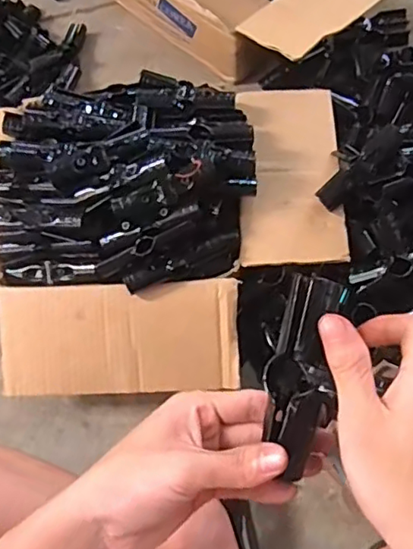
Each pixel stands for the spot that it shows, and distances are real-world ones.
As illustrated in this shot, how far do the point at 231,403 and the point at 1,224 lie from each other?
44.1cm

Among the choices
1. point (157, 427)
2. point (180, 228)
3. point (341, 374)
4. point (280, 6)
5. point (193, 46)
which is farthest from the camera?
point (193, 46)

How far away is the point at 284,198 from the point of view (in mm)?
732

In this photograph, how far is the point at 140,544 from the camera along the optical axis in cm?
35.9

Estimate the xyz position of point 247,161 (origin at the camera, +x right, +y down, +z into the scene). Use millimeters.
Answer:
(50, -137, 692)

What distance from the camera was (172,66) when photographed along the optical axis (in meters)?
1.019

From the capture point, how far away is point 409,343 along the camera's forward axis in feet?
1.079

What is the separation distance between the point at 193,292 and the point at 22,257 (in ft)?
0.743

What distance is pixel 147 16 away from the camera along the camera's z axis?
1011mm

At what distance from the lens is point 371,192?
0.694m

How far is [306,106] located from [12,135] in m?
0.409

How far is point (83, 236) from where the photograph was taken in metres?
0.708

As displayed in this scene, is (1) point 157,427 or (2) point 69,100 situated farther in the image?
(2) point 69,100

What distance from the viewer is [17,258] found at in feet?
2.455

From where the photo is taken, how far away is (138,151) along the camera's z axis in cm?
69.0

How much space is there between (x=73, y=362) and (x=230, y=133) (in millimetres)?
346

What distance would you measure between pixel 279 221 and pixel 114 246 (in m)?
0.208

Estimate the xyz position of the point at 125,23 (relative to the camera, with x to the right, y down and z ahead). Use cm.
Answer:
(-15.0, -46.5, 104.3)

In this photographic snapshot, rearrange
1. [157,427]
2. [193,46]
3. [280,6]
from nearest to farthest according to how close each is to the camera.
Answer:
[157,427] < [280,6] < [193,46]

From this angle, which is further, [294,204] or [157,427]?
[294,204]

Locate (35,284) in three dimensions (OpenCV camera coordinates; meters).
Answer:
(-0.216, 0.012, 0.741)

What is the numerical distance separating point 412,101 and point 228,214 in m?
0.379

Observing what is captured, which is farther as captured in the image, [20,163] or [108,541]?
[20,163]
